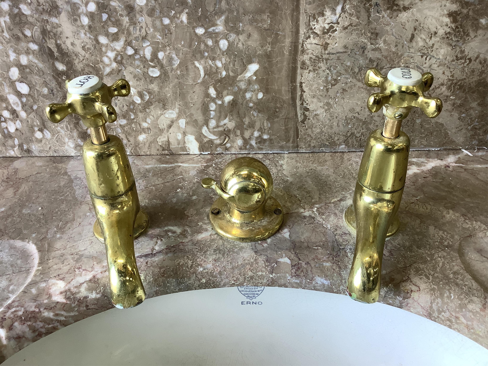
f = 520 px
Input: How far is the white porcelain tap button at column 84, row 84 from where the picture was taken? In inches, please. Round it. Say it as you would aloud.
Output: Fourteen inches.
Input: What distance is the brass escutcheon plate at column 245, row 228 from the camera at? In inches, please. Round it. Say it as you would aloud.
Output: Eighteen inches.
Input: Sanity check: how long is the white porcelain tap button at column 84, row 84 really? In inches, please. Round it. Say it as you would aloud.
Output: One inch.
